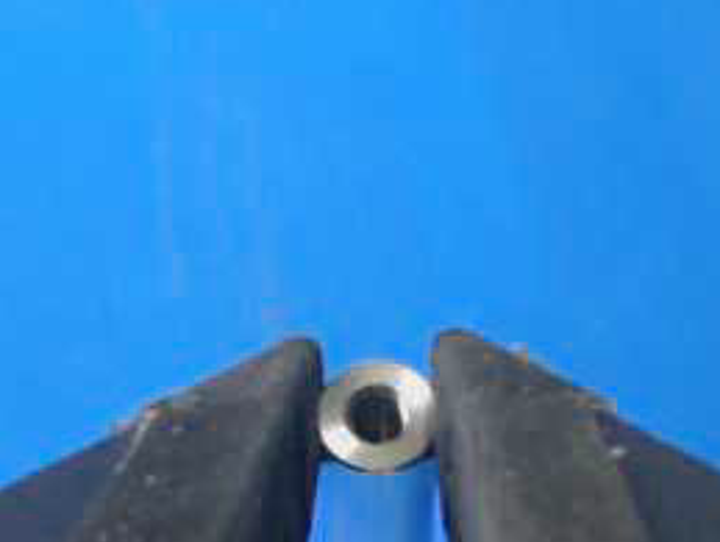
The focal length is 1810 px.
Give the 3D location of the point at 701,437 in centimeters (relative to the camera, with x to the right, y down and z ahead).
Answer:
(5.2, 2.6, 27.6)

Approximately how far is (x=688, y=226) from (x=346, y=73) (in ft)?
0.212

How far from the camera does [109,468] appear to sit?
4.47 inches

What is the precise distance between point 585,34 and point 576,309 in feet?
0.190

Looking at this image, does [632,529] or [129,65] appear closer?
[632,529]

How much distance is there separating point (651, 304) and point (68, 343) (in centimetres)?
9.3

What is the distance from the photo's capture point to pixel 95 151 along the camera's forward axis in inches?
11.95

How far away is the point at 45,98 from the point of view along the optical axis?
1.015ft

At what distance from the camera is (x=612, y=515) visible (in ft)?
0.334

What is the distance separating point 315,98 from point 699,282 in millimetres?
72

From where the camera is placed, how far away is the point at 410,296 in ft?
0.948

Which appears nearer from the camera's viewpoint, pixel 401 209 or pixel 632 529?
pixel 632 529

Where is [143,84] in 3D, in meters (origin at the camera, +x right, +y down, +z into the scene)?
(-0.037, -0.032, 0.312)

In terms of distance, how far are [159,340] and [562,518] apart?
187 mm

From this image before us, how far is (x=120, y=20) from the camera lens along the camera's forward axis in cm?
32.0

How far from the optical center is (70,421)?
0.275m

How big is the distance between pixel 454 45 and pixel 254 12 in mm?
36

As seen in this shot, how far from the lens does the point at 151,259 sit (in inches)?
11.47

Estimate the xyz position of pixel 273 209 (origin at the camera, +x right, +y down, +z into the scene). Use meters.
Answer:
(-0.014, -0.010, 0.298)

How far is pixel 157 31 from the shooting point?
31.8cm
